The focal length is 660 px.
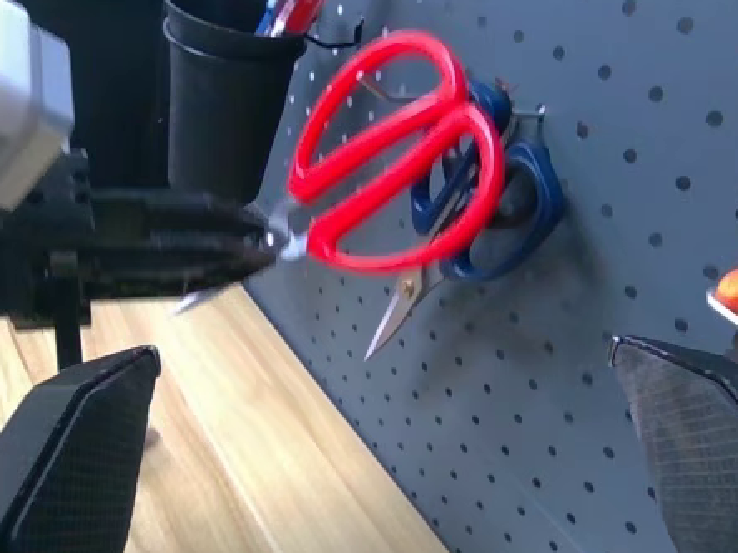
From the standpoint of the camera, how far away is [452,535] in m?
0.392

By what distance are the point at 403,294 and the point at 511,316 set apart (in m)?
0.058

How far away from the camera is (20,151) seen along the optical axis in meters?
0.167

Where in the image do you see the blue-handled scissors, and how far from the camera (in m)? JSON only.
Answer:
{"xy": [546, 190], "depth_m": 0.246}

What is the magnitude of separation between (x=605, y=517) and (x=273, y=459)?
0.225m

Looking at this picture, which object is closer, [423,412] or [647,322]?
[647,322]

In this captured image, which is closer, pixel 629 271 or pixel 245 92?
pixel 629 271

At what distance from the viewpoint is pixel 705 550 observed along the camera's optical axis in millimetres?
83

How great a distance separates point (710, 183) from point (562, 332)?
0.091 metres

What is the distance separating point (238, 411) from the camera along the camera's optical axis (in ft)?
1.558

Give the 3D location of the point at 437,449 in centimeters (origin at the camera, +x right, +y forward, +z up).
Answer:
(4.1, 39.0, -10.3)

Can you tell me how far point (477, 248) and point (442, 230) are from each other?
0.060 feet

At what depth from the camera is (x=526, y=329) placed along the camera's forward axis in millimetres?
313

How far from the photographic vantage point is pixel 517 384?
32.4cm

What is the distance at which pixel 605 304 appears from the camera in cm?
27.4

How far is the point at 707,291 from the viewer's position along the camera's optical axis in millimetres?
238

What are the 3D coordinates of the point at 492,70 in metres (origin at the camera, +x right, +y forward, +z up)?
(0.055, 0.300, 0.091)

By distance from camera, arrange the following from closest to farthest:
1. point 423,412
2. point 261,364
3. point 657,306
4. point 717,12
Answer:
point 717,12 < point 657,306 < point 423,412 < point 261,364
